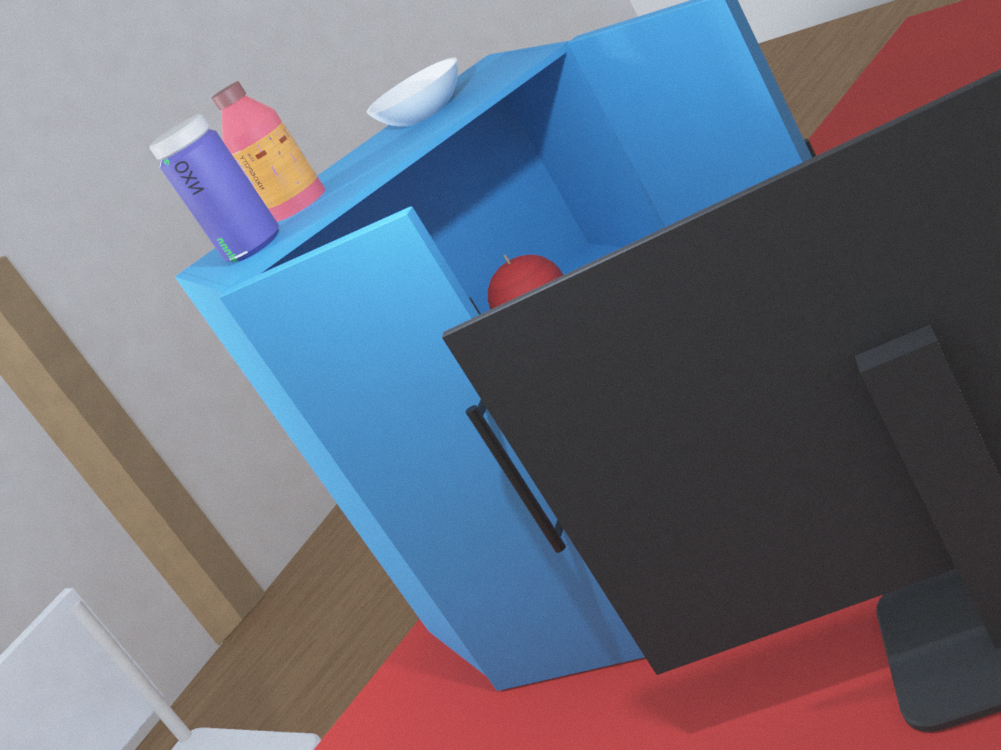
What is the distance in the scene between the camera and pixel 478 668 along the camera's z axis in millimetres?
1353

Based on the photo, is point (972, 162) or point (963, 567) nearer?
point (972, 162)

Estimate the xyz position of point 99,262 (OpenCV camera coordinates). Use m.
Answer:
(-1.157, -0.326, 3.778)

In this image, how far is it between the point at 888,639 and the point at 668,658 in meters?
0.18

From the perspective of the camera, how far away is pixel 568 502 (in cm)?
100.9

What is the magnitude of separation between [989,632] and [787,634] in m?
0.20

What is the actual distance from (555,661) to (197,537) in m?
2.78

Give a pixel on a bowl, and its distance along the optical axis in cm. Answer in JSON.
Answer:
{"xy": [420, 101], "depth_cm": 126.4}

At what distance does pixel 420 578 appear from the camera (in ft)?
4.09

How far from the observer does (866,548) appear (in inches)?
39.52

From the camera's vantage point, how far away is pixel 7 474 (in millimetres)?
3475

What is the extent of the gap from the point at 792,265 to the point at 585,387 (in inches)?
6.84

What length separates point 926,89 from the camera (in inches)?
80.30

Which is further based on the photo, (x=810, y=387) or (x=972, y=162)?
(x=810, y=387)

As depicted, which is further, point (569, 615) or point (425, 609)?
point (425, 609)

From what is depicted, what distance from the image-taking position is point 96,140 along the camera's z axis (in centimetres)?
383.0

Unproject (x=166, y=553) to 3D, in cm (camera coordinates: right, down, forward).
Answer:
(-96.8, 51.9, 379.3)

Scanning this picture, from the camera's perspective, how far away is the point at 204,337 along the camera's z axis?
4.01 m
